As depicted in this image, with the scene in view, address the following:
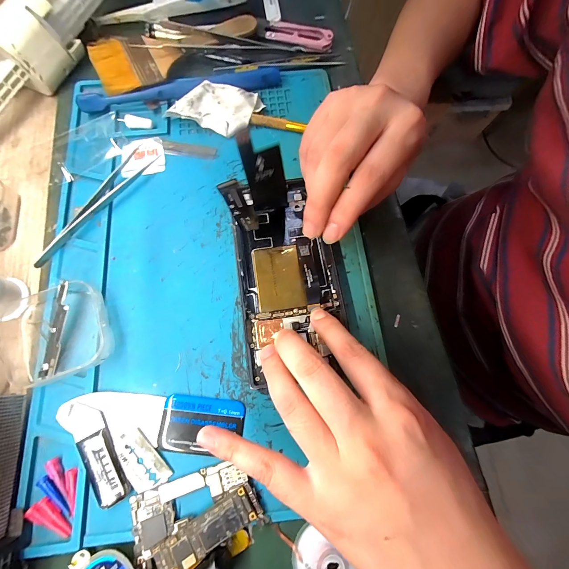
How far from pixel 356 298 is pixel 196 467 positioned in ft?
0.526

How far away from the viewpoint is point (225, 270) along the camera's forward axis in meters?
0.223

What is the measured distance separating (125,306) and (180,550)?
160mm

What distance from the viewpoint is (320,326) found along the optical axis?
0.191m

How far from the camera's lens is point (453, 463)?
128mm

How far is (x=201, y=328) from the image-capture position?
20.9cm

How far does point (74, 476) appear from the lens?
0.175 metres

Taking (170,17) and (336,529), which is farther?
(170,17)

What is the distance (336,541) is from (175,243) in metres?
0.215

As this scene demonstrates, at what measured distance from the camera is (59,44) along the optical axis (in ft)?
0.832

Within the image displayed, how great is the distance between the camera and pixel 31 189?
24.4 cm

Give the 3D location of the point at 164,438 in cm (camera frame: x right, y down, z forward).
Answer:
(-8.0, 10.2, 18.5)

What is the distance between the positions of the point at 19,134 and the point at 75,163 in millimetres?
79

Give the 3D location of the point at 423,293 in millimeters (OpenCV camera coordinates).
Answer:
(110, 7, 220)

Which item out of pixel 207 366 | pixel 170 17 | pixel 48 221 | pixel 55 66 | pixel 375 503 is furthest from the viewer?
pixel 170 17

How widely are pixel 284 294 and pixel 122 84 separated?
24.9cm

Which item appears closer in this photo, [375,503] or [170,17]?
[375,503]

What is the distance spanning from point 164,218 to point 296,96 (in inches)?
6.99

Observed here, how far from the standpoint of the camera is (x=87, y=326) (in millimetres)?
203

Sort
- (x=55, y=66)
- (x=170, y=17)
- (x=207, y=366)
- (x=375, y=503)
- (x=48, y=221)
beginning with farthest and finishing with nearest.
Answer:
1. (x=170, y=17)
2. (x=55, y=66)
3. (x=48, y=221)
4. (x=207, y=366)
5. (x=375, y=503)

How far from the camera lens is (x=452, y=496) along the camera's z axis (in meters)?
0.122

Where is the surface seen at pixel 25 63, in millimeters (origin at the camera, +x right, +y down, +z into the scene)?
(-224, -191, 240)

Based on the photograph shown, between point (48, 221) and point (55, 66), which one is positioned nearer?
point (48, 221)
